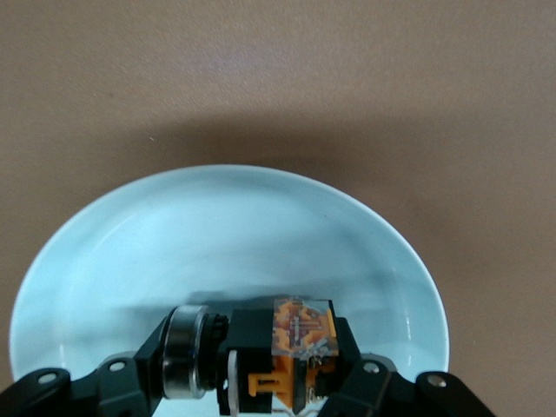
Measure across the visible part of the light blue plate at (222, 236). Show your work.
Actual size ≈ 15.3 cm
Edges: (29, 271), (426, 271)
Size in pixels = 426 - 29 = 397 px
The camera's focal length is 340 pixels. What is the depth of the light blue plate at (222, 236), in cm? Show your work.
Distance from the camera = focal length · actual size / size in pixels = 340 · 15.3 / 397 = 13.1 cm
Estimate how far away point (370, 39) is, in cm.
12.6
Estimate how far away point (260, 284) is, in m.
0.148
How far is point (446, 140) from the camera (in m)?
0.137
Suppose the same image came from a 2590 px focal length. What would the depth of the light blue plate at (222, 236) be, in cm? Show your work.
Distance from the camera = focal length · actual size / size in pixels = 2590 · 15.3 / 397 = 99.8 cm
